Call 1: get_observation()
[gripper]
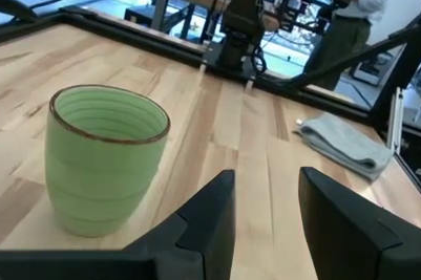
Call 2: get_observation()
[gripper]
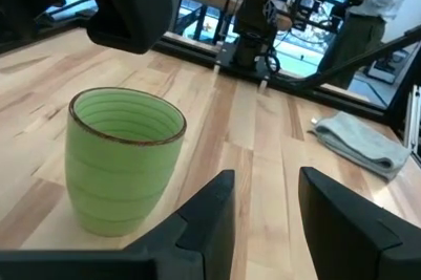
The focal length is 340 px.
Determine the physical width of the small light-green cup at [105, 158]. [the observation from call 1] 7.8cm
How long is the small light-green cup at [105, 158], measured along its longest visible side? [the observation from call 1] 12.1cm
